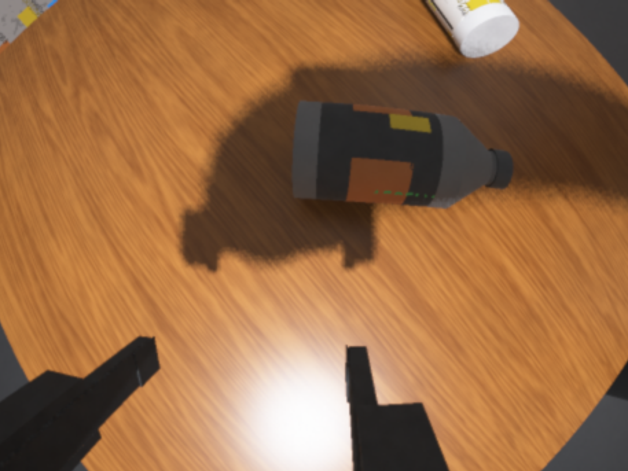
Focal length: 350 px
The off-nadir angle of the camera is 10 deg.
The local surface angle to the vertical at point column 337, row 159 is 57 deg.
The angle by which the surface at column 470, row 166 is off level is 41 deg.
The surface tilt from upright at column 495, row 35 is 0 deg.
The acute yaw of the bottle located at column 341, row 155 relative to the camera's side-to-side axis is 4 deg.
